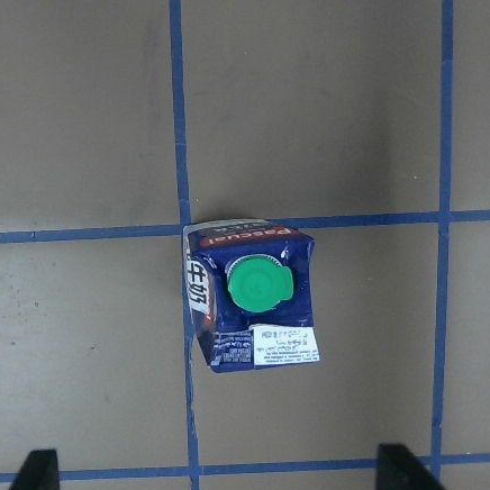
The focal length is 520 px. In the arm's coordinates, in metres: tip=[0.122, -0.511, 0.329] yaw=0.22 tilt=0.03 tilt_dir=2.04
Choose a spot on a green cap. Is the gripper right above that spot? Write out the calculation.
Green cap: pixel (259, 283)
Going straight down, the gripper lands at: (196, 334)
Gap right in the picture ≈ 0.034 m
Gap up in the picture ≈ 0.038 m
Picture right, in the arm's axes = (cos(yaw), sin(yaw)) = (cos(0.22), sin(0.22)) = (0.976, 0.218)
Picture up, in the arm's axes = (-sin(yaw), cos(yaw)) = (-0.218, 0.976)
Move = gap right · picture right + gap up · picture up = 0.034 · (0.976, 0.218) + 0.038 · (-0.218, 0.976) = (0.025, 0.044) m
Goal = tip + move = (0.122, -0.511) + (0.025, 0.044) = (0.147, -0.467) m
Length of the move = √(0.025² + 0.044²) = 0.051 m
Lined up (within 0.02 m)? 0.051 ≥ 0.02, so no
